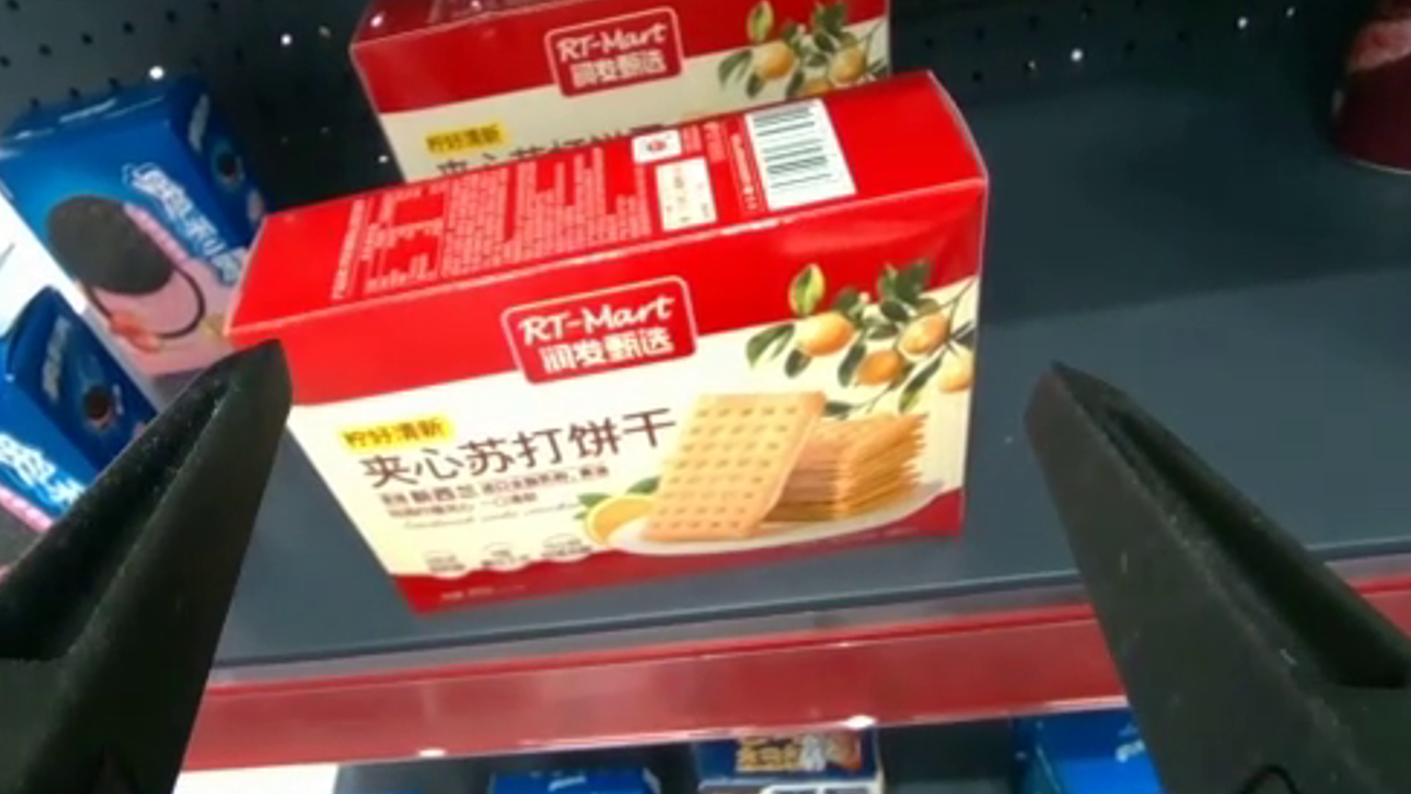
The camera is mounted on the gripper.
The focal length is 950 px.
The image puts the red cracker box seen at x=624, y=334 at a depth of 10 inches.
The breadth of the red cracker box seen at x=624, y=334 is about 8 inches.
